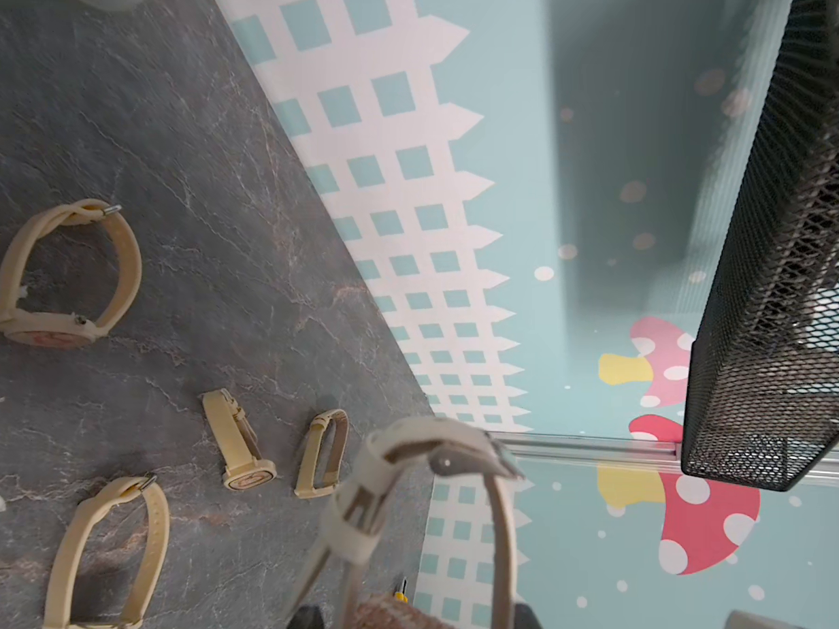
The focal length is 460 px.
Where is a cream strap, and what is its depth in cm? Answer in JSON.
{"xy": [123, 490], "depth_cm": 23.5}
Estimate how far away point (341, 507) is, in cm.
7.7
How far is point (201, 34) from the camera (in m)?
0.29
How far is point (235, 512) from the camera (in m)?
0.33
